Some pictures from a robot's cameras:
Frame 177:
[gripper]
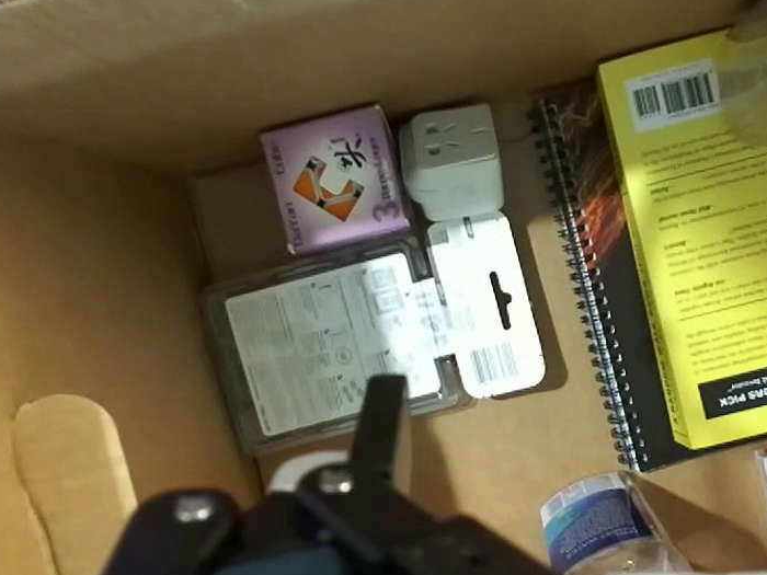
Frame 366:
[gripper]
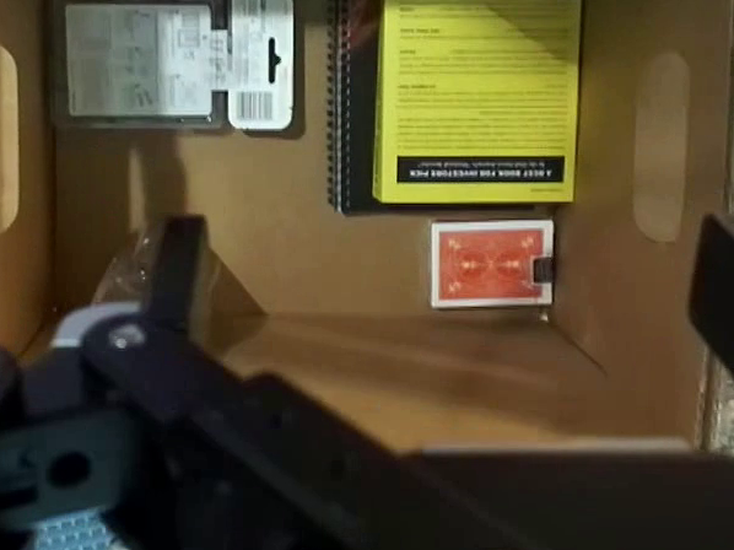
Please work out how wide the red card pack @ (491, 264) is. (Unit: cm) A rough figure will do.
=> The red card pack @ (491, 264): about 7 centimetres.
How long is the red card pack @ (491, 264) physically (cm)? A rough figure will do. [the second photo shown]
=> Around 9 centimetres, longest side.
